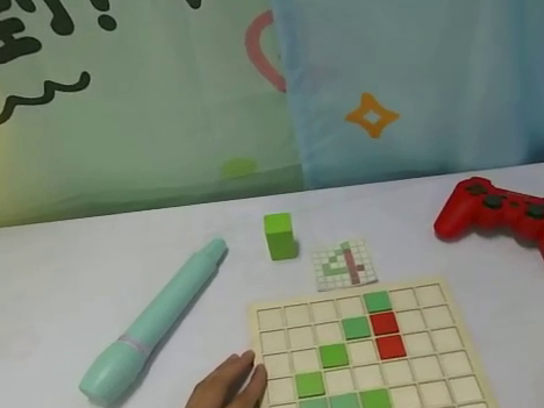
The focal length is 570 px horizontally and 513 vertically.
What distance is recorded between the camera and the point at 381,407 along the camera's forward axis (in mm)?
529

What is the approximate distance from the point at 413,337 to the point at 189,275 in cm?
24.7

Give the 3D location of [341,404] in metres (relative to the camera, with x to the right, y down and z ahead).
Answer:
(0.066, 0.211, 0.534)

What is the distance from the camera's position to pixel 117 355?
1.852 ft

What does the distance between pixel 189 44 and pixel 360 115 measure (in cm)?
22.0

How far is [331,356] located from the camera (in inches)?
22.58

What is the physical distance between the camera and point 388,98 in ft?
2.156

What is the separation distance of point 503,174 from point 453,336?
237 mm

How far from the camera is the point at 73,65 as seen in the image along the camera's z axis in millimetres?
624

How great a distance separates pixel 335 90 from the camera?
0.657m

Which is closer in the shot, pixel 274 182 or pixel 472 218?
pixel 472 218

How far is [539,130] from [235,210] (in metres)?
0.416

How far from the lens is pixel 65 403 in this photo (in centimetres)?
57.0

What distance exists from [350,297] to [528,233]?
212 millimetres

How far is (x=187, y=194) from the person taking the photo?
30.35 inches

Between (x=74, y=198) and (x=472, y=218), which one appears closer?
(x=472, y=218)

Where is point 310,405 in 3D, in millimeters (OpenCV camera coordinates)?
(37, 215, 539)

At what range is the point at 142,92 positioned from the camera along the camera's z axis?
647 millimetres

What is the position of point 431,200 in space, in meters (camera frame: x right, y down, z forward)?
(0.204, -0.004, 0.727)

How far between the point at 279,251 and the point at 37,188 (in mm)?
323
